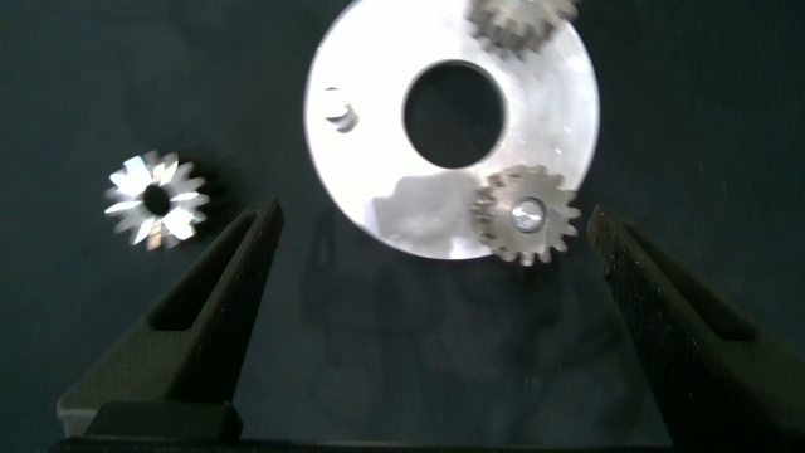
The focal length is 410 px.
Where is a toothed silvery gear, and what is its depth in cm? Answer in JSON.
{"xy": [155, 194], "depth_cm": 17.6}
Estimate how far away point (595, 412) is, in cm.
21.4
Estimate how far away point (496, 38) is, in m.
0.178
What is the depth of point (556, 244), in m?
0.173
